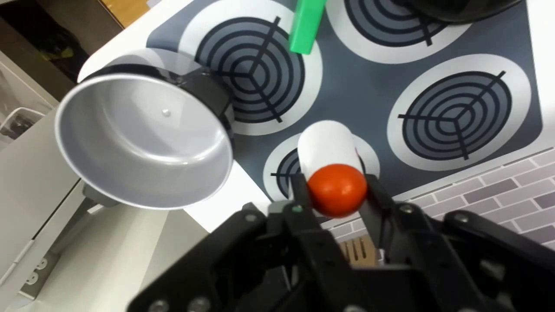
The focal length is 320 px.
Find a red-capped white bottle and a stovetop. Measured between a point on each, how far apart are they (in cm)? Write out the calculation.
Red-capped white bottle: pixel (327, 147), depth ≈ 16.9 cm
Stovetop: pixel (356, 93), depth ≈ 26.7 cm
Offset in the image plane ≈ 6.2 cm
Depth offset = 26.7 − 16.9 = 9.8 cm
Total distance = √(offset in the image plane² + depth offset²) = √(6.2² + 9.8²) = 11.6 cm
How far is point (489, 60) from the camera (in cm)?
24.8
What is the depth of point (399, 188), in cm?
33.1
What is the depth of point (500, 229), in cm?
11.3
